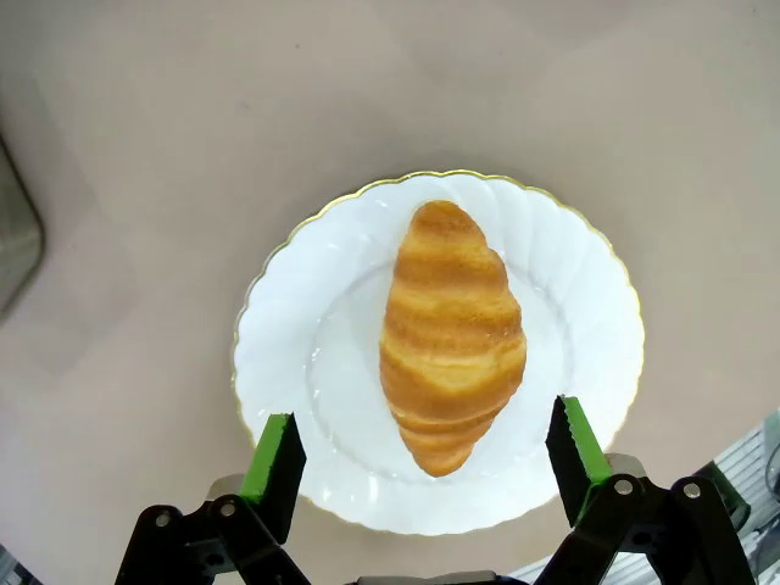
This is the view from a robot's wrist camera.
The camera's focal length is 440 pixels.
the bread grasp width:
65 mm.
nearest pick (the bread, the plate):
The bread.
